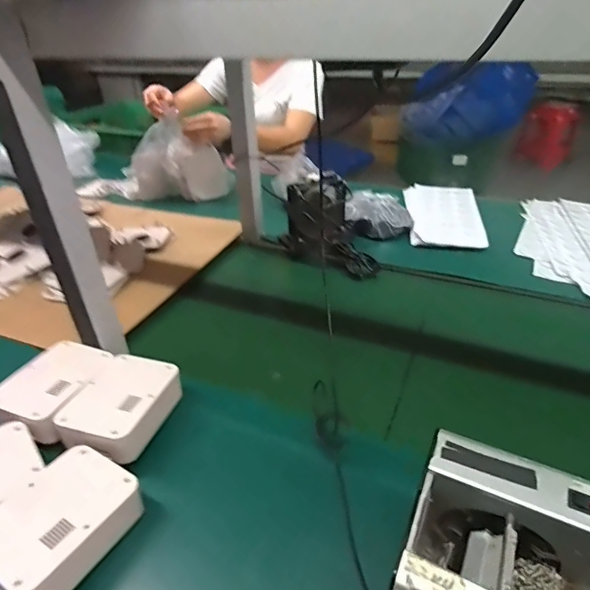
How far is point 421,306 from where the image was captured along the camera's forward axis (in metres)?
0.741

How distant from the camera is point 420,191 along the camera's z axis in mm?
1116

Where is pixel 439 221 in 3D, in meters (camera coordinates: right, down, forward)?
(0.323, -0.164, 0.950)

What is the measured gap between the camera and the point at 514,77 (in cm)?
239.0

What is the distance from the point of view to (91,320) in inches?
22.50

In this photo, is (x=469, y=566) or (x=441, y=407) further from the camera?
(x=441, y=407)

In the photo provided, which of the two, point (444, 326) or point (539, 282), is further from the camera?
point (539, 282)

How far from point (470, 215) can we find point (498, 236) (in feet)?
0.317

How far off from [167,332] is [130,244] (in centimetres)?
31.3

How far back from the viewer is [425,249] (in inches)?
34.38

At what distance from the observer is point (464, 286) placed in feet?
2.581

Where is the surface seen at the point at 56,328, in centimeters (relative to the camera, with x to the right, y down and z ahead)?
(-41.1, 5.8, 73.3)

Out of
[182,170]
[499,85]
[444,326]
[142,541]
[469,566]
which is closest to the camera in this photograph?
[469,566]

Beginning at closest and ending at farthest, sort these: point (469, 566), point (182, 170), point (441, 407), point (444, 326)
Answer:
point (469, 566)
point (441, 407)
point (444, 326)
point (182, 170)

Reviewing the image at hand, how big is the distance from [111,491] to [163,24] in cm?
42.7

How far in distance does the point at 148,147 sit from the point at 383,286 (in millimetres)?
699

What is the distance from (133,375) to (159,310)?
8.43 inches

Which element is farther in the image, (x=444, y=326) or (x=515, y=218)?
(x=515, y=218)

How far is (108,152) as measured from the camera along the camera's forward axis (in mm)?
1470

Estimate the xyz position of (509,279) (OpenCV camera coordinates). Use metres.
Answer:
(0.393, -0.029, 0.782)

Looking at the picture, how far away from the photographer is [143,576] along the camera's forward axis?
16.71 inches

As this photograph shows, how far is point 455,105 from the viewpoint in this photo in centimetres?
255.1

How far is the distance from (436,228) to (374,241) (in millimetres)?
140
